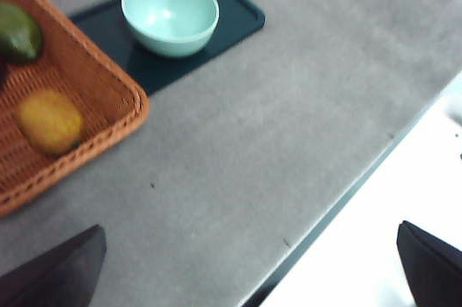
To line the gripper up with the green fruit at pixel (4,23), it should move 10.7 inches to the left and 1.5 inches up.
Moving straight along its axis, the tool tip reaches the level of the brown wicker basket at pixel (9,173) after 10.0 inches.
The green fruit at pixel (4,23) is at a depth of 16.9 inches.
Relative to my fingers, the brown wicker basket is on my left.
